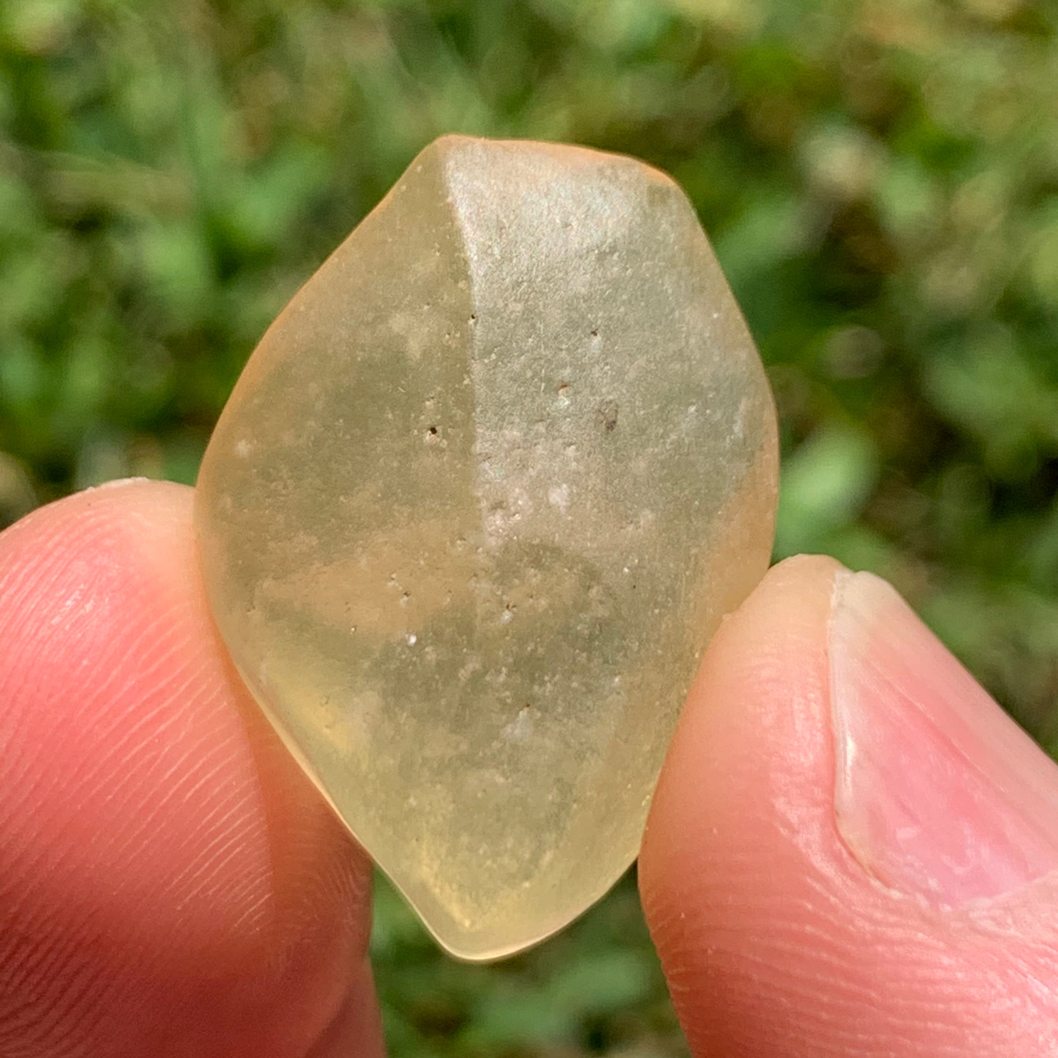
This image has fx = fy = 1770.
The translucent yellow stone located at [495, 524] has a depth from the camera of 60 millimetres.
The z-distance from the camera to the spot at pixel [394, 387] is 61 millimetres.
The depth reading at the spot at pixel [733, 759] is 61 millimetres.
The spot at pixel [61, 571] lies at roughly 67 millimetres from the camera.
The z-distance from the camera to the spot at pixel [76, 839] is 67 millimetres.
